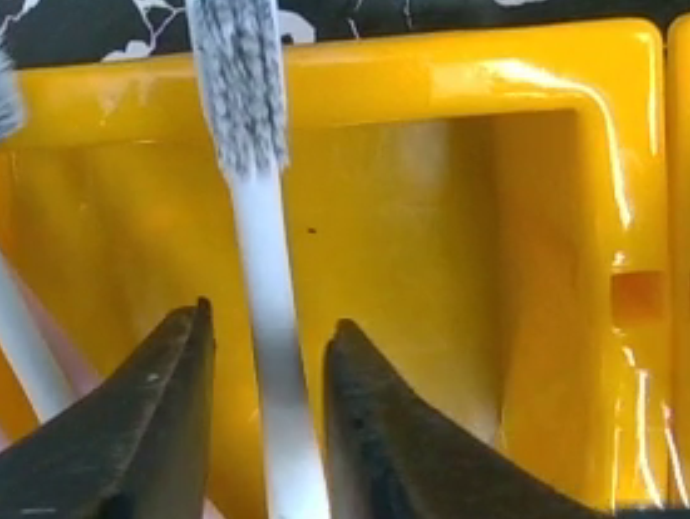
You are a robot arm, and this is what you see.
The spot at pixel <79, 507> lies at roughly 8 centimetres from the camera.
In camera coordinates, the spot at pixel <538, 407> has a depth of 17 centimetres.
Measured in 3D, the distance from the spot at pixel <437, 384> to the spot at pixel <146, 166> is 8 centimetres.
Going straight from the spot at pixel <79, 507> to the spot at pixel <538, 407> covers 10 centimetres.
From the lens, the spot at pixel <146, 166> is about 20 centimetres away.
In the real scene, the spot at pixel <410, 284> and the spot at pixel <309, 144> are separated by 4 centimetres, point to point.
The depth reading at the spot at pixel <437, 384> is 21 centimetres.
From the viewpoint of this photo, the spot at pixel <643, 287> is 13 centimetres away.
